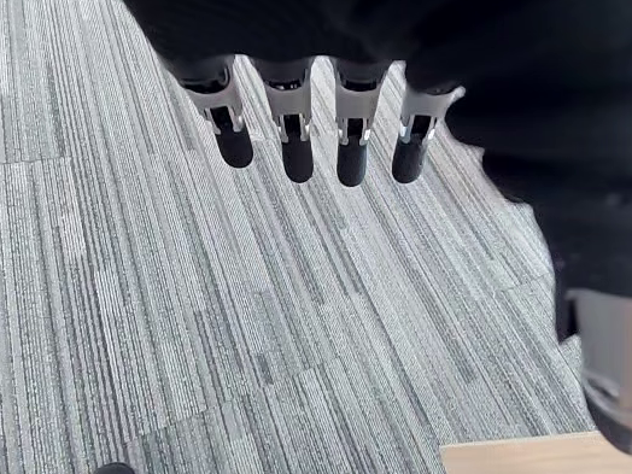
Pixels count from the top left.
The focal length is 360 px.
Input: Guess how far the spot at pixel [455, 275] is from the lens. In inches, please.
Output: 29.3
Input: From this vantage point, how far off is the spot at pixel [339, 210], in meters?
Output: 0.749
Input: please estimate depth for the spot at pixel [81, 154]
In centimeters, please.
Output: 65.8
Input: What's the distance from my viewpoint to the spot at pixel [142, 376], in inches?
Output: 20.2
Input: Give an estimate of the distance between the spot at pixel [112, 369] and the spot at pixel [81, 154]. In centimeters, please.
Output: 37.3
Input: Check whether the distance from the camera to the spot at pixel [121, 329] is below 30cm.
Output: no
